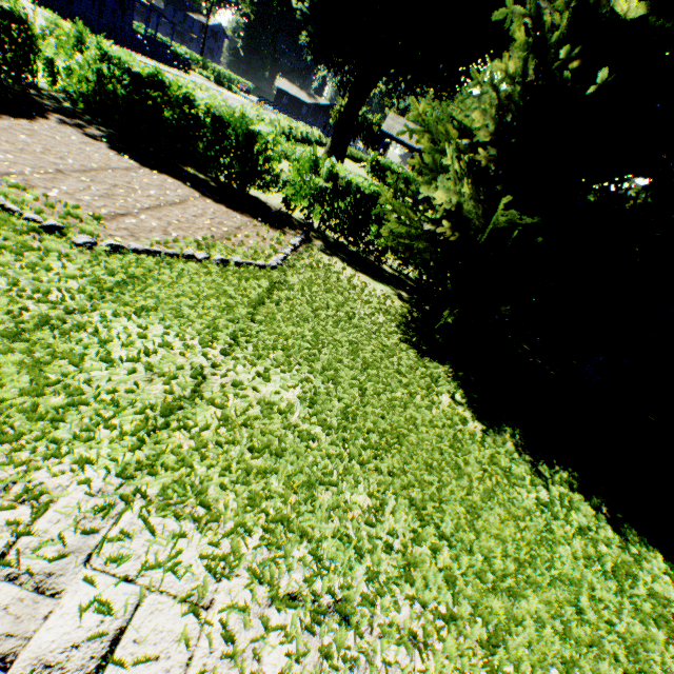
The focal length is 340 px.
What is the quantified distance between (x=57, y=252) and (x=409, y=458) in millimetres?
4684

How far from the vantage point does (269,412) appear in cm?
339

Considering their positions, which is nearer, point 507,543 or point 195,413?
point 195,413

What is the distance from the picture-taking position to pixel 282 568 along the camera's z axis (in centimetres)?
229

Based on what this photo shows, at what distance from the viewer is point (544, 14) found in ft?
16.8

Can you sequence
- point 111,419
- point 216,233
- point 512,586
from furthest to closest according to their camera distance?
point 216,233 → point 512,586 → point 111,419

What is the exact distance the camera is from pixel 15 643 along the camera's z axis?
159 centimetres

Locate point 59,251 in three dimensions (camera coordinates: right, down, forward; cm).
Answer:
(-327, -101, 397)

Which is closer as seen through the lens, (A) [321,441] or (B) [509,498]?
(A) [321,441]

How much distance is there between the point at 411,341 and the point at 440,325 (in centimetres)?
180

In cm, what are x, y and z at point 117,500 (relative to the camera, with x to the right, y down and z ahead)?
(-146, 109, 224)

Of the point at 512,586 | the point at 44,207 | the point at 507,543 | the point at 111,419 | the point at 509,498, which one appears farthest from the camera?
the point at 44,207

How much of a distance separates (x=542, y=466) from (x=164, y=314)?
5434 millimetres

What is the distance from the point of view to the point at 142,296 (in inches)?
156

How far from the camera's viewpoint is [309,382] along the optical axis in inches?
161

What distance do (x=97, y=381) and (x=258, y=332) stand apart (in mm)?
1873

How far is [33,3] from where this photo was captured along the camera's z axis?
28156mm

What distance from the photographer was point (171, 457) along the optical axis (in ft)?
8.36

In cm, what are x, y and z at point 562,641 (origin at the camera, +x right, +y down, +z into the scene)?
(186, 251, 277)

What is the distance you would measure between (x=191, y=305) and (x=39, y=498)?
253 cm

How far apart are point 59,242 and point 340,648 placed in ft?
16.6

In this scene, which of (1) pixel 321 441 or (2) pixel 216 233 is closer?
(1) pixel 321 441

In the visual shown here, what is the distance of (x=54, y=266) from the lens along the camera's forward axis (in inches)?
149
